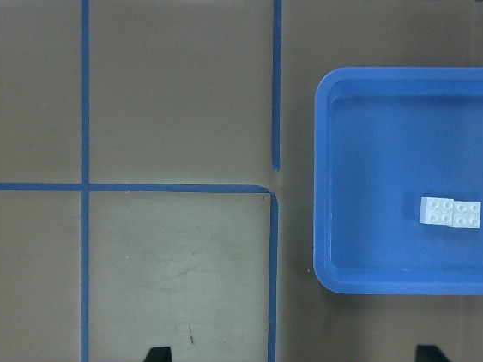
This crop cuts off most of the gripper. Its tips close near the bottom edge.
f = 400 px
Right now, the blue tray at pixel (x=404, y=135) is 40.1 cm from the gripper tips.
